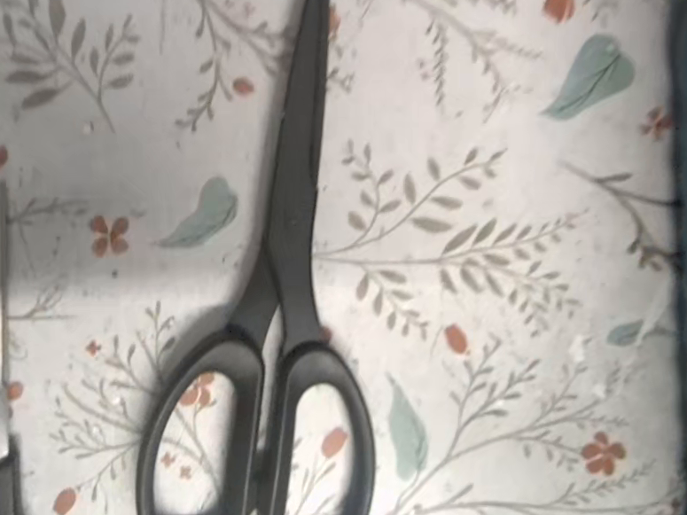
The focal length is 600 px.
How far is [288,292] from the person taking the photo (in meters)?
0.18

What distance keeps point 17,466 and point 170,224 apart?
81 mm

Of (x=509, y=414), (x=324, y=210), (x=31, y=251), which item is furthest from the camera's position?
(x=509, y=414)

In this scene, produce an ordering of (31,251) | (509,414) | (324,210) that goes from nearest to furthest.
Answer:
(31,251)
(324,210)
(509,414)

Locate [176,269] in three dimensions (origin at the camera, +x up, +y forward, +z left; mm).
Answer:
(-3, 173, 51)

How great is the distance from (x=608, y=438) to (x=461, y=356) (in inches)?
2.23

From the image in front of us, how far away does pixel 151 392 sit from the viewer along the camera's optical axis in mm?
174

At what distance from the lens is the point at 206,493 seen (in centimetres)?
18.1

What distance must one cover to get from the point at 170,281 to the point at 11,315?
0.155ft

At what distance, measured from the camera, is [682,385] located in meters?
0.22

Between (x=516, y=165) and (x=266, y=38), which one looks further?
(x=516, y=165)

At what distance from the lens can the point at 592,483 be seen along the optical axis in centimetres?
21.7

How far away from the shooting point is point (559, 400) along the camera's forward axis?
0.21 meters

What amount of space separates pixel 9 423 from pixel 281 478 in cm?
8.2

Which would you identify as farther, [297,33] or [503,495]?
[503,495]

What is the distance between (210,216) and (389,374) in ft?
0.24

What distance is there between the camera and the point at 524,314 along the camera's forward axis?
20.5cm

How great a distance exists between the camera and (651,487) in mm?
223

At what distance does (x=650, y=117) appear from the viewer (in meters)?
0.21

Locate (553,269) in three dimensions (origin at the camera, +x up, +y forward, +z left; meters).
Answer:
(-0.003, 0.207, -0.064)

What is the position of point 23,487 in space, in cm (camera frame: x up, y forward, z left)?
(-6.4, 16.6, 9.5)

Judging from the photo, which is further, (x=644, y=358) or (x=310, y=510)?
(x=644, y=358)
